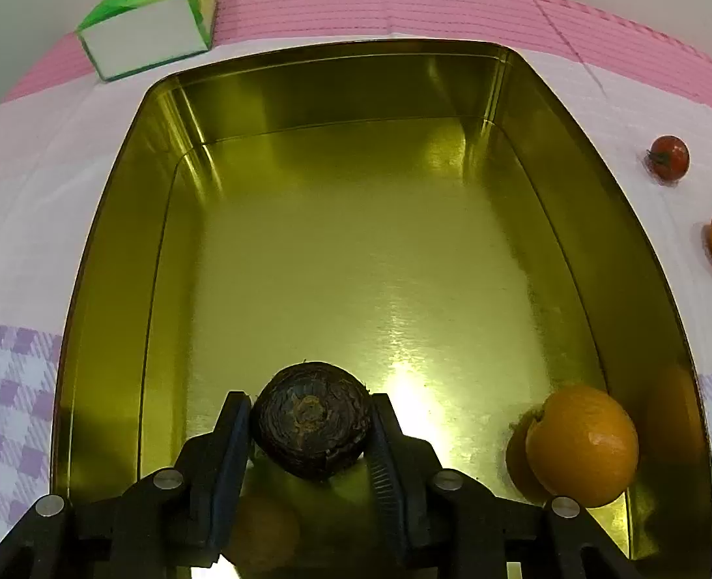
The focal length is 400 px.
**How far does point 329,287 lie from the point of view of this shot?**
0.151 m.

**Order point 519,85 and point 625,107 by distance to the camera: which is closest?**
Point 519,85.

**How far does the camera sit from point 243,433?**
0.098 m.

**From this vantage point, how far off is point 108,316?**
0.111 m.

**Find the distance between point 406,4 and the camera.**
0.286 m.

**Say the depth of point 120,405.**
0.111 m.

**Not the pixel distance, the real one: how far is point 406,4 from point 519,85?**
0.200 m.

